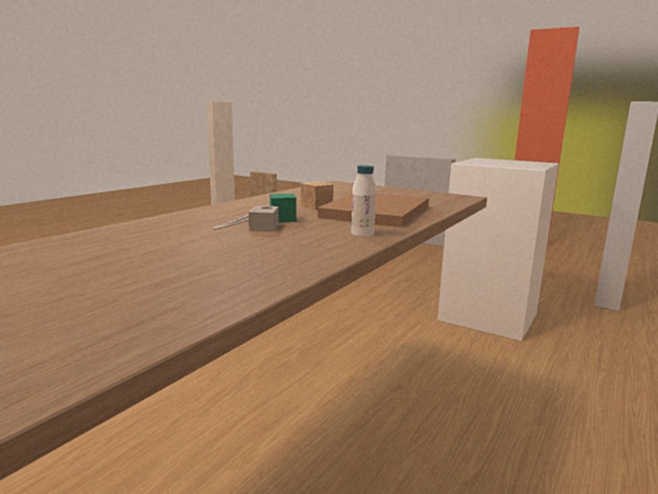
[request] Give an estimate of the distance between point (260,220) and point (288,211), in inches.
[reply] 3.7
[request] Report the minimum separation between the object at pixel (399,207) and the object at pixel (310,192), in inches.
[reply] 0.7
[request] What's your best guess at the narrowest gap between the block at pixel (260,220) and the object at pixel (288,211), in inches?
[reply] 0.6
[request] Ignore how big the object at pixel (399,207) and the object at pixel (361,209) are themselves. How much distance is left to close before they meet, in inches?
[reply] 2.5
